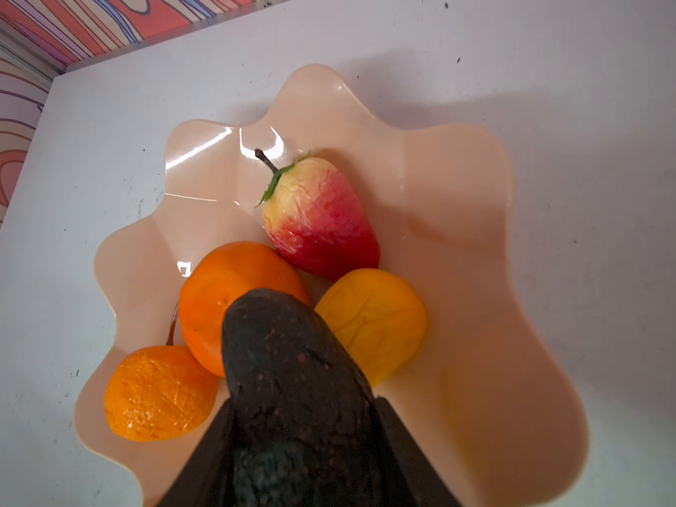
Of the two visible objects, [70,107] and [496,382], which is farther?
[70,107]

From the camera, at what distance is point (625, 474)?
14.0 cm

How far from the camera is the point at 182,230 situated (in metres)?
0.20

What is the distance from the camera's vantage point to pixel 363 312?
126mm

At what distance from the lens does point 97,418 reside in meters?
0.16

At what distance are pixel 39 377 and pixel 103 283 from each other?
0.21 meters

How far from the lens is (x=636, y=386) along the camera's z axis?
5.74 inches

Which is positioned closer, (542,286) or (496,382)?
(496,382)

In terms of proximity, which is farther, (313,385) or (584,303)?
(584,303)

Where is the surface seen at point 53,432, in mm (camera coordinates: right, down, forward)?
(-281, 166, 249)

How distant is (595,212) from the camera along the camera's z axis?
165 millimetres

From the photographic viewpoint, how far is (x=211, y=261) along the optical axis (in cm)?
14.6

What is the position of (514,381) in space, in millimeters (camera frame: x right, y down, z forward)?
(62, 43, 111)

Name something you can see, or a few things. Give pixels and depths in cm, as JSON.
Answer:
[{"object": "yellow-orange fruit", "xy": [378, 320], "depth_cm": 12.5}, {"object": "dark avocado", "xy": [290, 385], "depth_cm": 8.3}, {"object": "red-yellow apple", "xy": [321, 220], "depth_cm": 14.6}]

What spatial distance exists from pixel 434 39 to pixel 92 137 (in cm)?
42.0

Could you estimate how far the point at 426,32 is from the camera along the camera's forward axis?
0.22m

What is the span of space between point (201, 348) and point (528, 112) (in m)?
0.23
